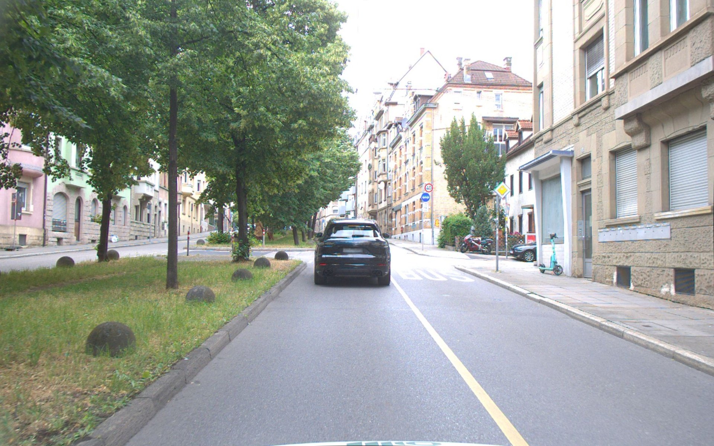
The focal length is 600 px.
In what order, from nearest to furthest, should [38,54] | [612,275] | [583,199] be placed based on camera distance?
[38,54] < [612,275] < [583,199]

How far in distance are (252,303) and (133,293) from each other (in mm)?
2287

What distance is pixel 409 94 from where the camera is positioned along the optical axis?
62.9 metres

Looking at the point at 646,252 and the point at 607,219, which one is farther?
the point at 607,219

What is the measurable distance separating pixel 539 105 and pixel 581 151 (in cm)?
451

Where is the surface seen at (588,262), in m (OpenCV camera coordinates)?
(6.46, 1.18, 17.19)

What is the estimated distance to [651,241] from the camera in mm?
13508

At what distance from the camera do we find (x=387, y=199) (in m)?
75.0

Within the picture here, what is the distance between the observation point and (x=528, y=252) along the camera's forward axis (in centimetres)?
3391

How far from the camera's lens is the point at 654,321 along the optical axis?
961cm

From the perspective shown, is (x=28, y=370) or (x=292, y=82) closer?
(x=28, y=370)

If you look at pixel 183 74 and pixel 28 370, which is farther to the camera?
pixel 183 74

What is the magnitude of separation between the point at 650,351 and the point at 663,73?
6.45 meters

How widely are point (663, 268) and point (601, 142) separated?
440cm

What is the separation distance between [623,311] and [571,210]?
786 cm

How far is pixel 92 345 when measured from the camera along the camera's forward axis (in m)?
5.97

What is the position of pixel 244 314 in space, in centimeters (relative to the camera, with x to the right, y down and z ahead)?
(-182, 140, 926)

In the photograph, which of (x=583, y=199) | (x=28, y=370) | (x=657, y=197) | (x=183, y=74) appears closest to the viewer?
(x=28, y=370)

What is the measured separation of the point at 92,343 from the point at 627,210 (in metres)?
13.1

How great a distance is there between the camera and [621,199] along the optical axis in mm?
15477

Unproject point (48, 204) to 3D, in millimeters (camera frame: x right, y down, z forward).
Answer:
(-18966, -826, 36250)

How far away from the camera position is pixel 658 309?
11180 millimetres

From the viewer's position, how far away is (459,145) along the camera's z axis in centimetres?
4290
